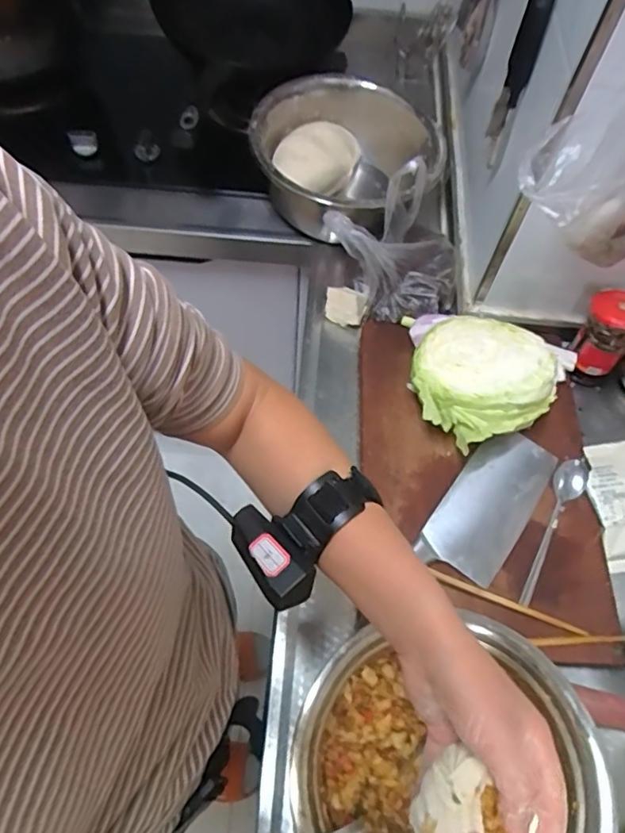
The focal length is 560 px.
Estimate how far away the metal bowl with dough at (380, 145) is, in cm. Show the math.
Edges: (248, 141), (445, 143)
Real size across the view ≈ 29.6 cm
Apparent size = √((445 − 248)² + (143 − 141)²) = 197 px
Depth = focal length × real size ÷ apparent size = 560 × 29.6 ÷ 197 = 84.1 cm
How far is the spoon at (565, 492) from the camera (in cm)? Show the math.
Edges: (586, 461), (518, 602)
Real size across the view ≈ 17.0 cm
Apparent size = √((586 − 518)² + (602 − 461)²) = 157 px
Depth = focal length × real size ÷ apparent size = 560 × 17.0 ÷ 157 = 60.6 cm
